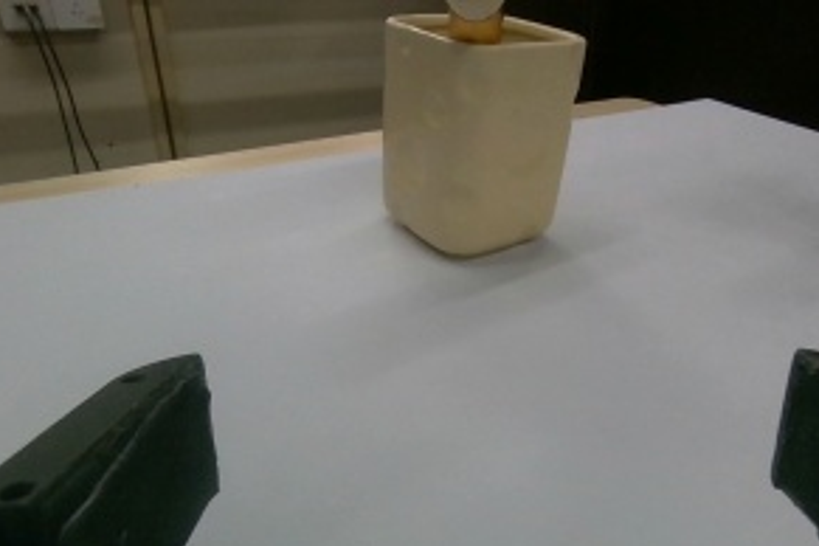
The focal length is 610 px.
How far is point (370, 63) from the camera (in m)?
1.613
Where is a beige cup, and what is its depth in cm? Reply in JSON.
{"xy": [477, 97], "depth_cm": 27.6}
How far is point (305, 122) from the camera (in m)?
1.583
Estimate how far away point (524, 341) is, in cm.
27.2
